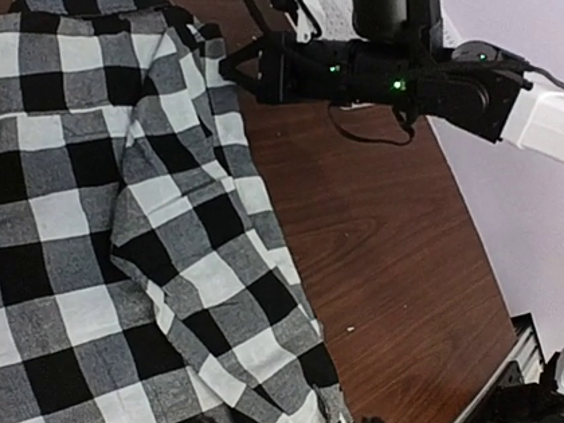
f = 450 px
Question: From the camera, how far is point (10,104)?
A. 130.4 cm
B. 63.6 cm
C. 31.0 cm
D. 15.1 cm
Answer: C

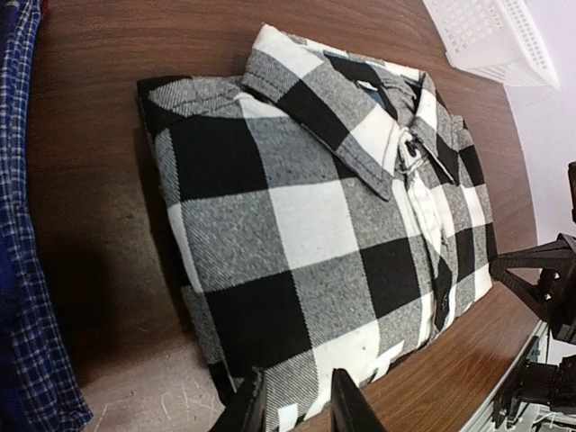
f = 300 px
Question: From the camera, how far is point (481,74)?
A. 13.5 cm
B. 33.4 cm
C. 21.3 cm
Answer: B

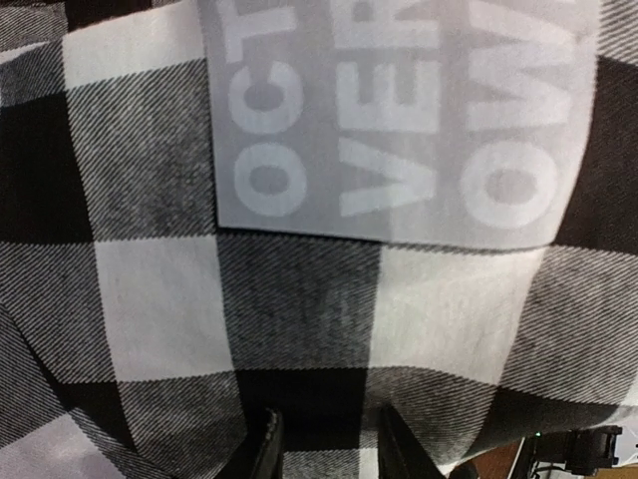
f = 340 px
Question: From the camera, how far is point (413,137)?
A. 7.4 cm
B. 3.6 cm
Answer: A

